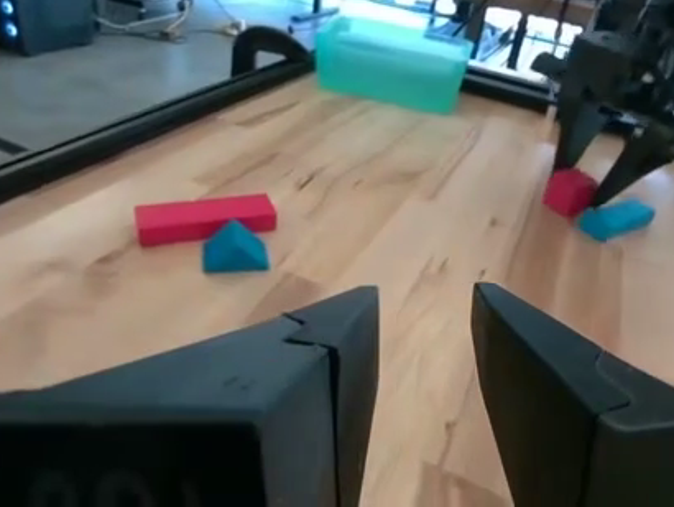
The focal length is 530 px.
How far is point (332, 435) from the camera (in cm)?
6.2
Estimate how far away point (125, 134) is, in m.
0.452
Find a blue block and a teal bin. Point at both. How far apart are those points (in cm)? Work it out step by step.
Blue block: pixel (232, 251), depth ~ 33.2 cm
Teal bin: pixel (393, 65), depth ~ 60.8 cm
Offset in the image plane ~ 22.3 cm
Depth offset = 60.8 - 33.2 = 27.6 cm
Total distance = sqrt(offset in the image plane**2 + depth offset**2) = sqrt(22.3**2 + 27.6**2) = 35.5 cm
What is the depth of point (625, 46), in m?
0.392
